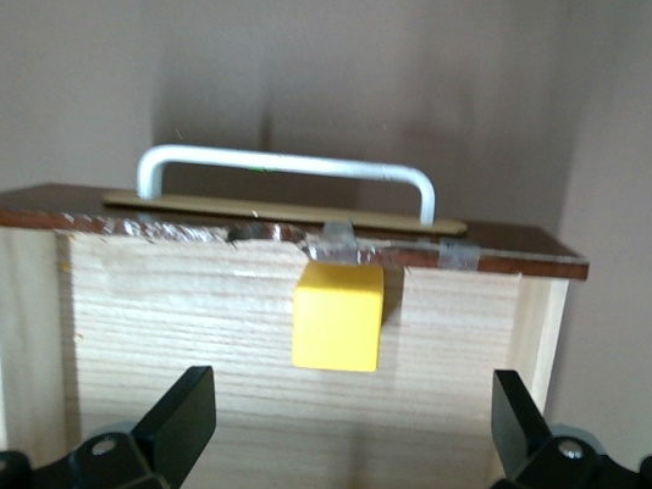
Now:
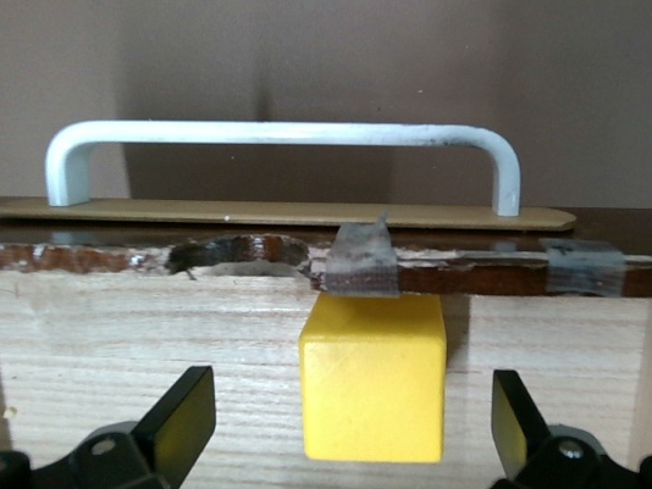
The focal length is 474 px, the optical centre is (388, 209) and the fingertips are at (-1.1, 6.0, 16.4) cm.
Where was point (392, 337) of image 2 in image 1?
[351, 291]
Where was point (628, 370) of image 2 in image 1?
[504, 329]
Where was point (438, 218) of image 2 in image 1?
[384, 223]
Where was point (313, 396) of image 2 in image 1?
[299, 327]
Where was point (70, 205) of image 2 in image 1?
[153, 198]
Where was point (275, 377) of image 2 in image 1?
[269, 322]
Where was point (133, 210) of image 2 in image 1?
[194, 203]
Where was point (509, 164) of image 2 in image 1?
[429, 193]
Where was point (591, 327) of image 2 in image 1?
[482, 299]
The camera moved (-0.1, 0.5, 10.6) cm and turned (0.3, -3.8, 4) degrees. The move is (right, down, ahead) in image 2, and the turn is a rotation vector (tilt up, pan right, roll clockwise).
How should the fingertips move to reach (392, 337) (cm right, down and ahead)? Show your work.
Match in image 1: (351, 291)
Lens distortion: small
Corrected for the turn = (351, 291) rotated by (-0.3, 3.8, -4) degrees = (388, 295)
Shift in y = 295 - 337 = -42 px
Pixels from centre = 295 - 209 = 86 px
Depth = (focal length * move down - pixels from centre * move ahead) / shift = (474 * 0.5 - 86 * 10.6) / (-42) = (237 - 911.6) / (-42) = -674.6 / (-42) = 16.1 cm
Right of the camera = (x - centre x) * depth / focal length = (392 - 388) * 16.1 / 474 = 0.1 cm
Down from the camera = (y - centre y) * depth / focal length = (337 - 209) * 16.1 / 474 = 4.3 cm
Offset = (right, down, depth) - fingertips = (0.1, 4.3, 16.1) - (-1.1, 6.0, 16.4) = (1.2, -1.7, -0.3) cm
Between the fingers? maybe
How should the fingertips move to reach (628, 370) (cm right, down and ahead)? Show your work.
Match in image 1: (504, 329)
Lens distortion: small
Corrected for the turn = (504, 329) rotated by (-0.3, 3.8, -4) degrees = (546, 324)
Shift in x = 546 - 628 = -82 px
Pixels from centre = 546 - 388 = 158 px
Depth = (focal length * move right - pixels from centre * move ahead) / shift = (474 * (-0.1) - 158 * 10.6) / (-82) = (-47.4 - 1674.8) / (-82) = -1722.2 / (-82) = 21.0 cm
Right of the camera = (x - centre x) * depth / focal length = (628 - 388) * 21.0 / 474 = 10.6 cm
Down from the camera = (y - centre y) * depth / focal length = (370 - 209) * 21.0 / 474 = 7.1 cm
Offset = (right, down, depth) - fingertips = (10.6, 7.1, 21.0) - (-1.1, 6.0, 16.4) = (11.7, 1.1, 4.6) cm
Between the fingers? no
